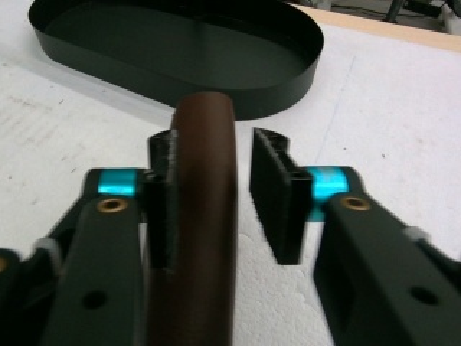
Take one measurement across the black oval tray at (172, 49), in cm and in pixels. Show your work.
Physical size ≈ 24.5 cm
Edges: (54, 59), (317, 59)
Size in pixels = 317 − 54 = 263 px
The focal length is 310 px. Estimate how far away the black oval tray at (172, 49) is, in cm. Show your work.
Distance from the camera = focal length × physical size ÷ size in pixels = 310 × 24.5 ÷ 263 = 28.9 cm
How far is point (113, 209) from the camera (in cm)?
7.3
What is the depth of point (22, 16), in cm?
37.2
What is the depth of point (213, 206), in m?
0.105
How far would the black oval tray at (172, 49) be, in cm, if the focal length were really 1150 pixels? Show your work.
Distance from the camera = focal length × physical size ÷ size in pixels = 1150 × 24.5 ÷ 263 = 107.1 cm
